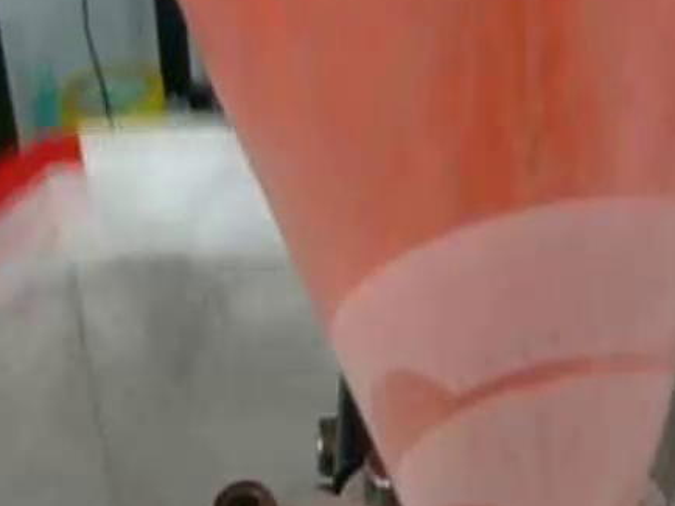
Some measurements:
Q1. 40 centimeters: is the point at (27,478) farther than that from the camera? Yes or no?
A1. no

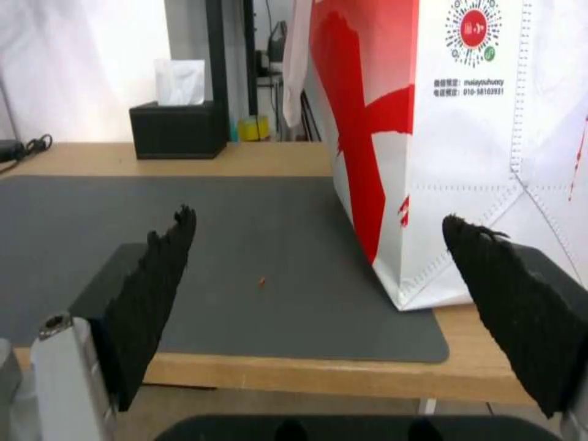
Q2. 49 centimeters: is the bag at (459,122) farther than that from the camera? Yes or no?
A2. no

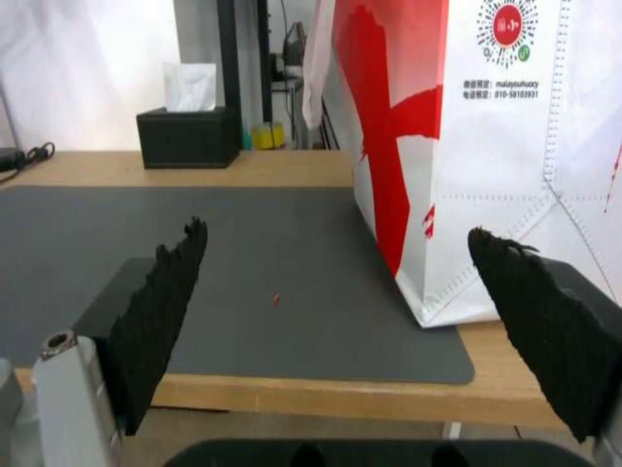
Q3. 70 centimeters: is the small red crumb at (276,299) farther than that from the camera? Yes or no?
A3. no

